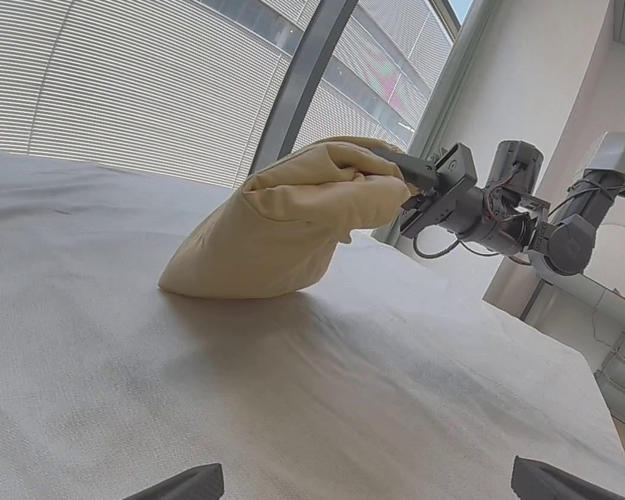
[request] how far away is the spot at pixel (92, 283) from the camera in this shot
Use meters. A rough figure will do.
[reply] 0.28 m
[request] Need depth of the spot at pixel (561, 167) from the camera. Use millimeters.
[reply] 1880 mm
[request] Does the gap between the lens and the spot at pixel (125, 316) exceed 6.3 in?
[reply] yes
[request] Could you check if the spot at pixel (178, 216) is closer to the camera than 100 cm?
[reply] yes
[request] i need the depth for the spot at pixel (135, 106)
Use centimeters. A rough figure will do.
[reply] 104 cm
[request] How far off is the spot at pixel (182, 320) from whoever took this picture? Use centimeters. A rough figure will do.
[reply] 28 cm
